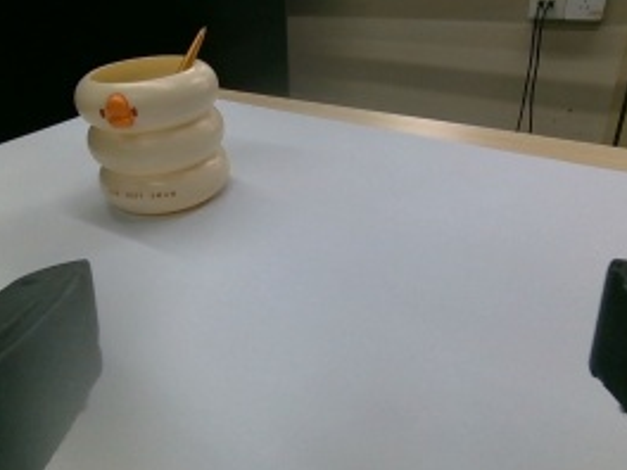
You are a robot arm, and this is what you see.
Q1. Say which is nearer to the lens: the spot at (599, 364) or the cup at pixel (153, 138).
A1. spot at (599, 364)

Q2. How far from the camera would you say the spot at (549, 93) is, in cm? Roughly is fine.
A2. 143

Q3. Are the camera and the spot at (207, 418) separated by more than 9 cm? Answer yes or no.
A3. Yes

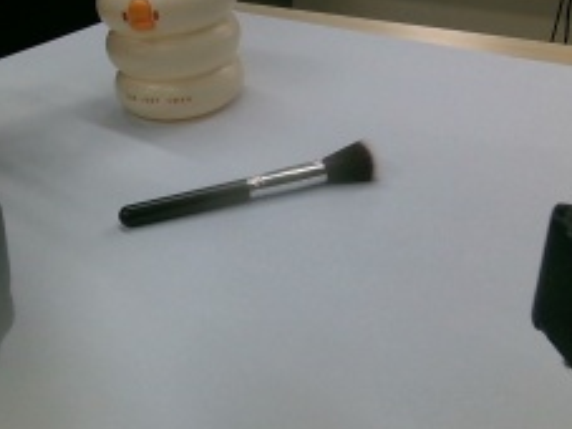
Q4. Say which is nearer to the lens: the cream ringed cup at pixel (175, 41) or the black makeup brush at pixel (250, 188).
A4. black makeup brush

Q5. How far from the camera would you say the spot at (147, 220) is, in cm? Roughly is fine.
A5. 30

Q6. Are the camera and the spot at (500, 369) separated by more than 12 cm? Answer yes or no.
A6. Yes

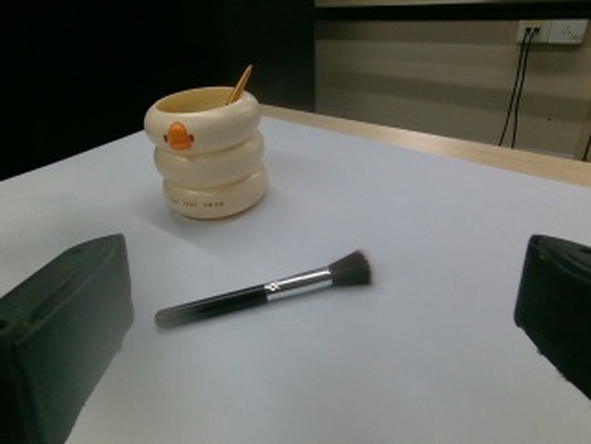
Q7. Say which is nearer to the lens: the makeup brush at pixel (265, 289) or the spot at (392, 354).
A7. spot at (392, 354)

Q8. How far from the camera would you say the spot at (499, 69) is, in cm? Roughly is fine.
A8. 134

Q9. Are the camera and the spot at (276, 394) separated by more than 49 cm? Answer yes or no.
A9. No

